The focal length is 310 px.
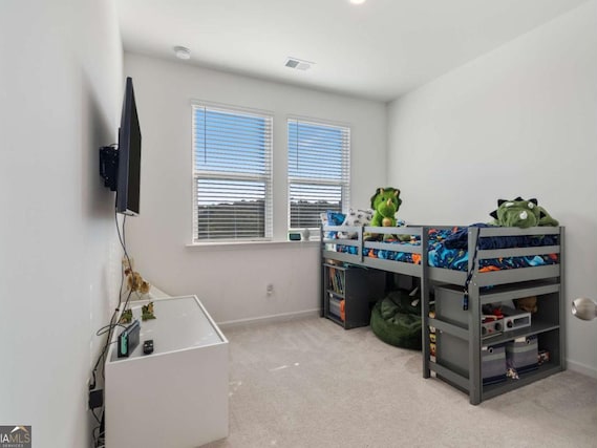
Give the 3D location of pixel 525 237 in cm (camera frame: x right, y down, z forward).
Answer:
(157, 9, 214)

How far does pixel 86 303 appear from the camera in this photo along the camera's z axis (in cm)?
118

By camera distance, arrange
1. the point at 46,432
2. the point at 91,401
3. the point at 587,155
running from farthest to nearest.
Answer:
the point at 587,155 → the point at 91,401 → the point at 46,432

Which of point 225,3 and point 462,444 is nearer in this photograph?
point 462,444

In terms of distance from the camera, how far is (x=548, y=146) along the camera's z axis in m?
2.37

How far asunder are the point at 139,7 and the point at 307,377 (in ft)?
9.41

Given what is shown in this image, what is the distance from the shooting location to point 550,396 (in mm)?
1907

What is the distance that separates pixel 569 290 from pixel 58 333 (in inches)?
117

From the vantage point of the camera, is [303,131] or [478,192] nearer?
[478,192]

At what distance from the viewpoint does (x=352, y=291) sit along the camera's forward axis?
10.4ft

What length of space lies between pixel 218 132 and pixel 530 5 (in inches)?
106

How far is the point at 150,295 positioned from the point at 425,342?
2.16 metres

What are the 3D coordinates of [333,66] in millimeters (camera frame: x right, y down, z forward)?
(339, -1531, 3026)

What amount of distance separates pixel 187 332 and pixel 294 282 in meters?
1.79

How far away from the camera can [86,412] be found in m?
1.24

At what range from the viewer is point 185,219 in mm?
3014

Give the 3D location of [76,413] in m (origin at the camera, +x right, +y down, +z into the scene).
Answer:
(-0.74, 0.63, 1.04)

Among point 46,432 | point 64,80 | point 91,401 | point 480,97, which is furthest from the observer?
point 480,97

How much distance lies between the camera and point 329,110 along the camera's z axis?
3664 mm

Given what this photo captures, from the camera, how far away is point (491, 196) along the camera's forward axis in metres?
2.78

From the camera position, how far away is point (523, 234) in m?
2.05

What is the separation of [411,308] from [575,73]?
2.19 metres

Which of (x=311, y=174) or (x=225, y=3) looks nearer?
(x=225, y=3)
